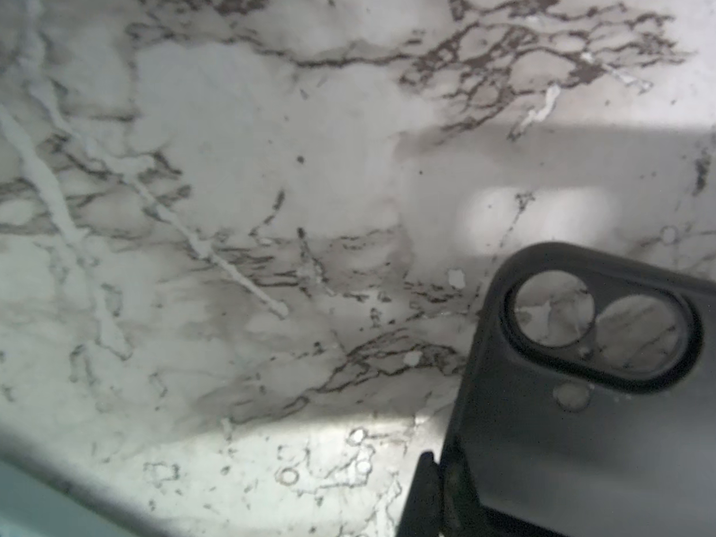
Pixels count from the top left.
Estimate how far from the lens pixel (641, 120) is. Use cm.
Answer: approximately 8.4 centimetres
How far back is pixel (396, 504) relative to pixel (36, 89), as seen by the camera? Use cm.
Answer: approximately 2.4 centimetres
Range to pixel (346, 218)? Use cm.
Answer: approximately 9.7 centimetres
How far is pixel (137, 526) from where the picture was taken? Use cm.
Answer: approximately 12.4 centimetres
What's the depth of pixel (478, 179) in this frame? Use cm.
Answer: approximately 9.1 centimetres
From this vantage point, how far off is pixel (460, 37)? Use cm.
Answer: approximately 8.3 centimetres
How far apart are pixel (346, 218) and pixel (460, 37) in real space, point to point? Use cm.
Answer: approximately 4.7 centimetres
What's the length of the vector from pixel (137, 526) to pixel (36, 89)? Use cm.
Answer: approximately 10.7 centimetres
